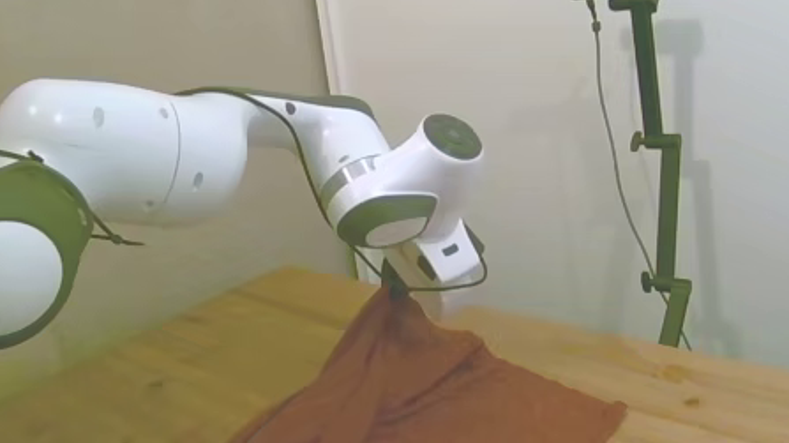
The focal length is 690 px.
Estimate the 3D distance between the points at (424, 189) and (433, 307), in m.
0.206
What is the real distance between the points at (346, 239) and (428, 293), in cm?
18.5
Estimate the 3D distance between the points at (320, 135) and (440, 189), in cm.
14.3
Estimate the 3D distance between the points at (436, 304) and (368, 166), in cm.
22.9
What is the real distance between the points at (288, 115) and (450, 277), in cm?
27.1
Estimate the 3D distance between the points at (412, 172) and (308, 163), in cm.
12.3
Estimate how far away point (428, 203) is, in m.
0.729
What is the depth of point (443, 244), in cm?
82.1
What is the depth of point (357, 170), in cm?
72.0
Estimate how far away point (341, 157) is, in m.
0.732
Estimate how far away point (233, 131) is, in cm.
56.6
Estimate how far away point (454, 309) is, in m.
0.862
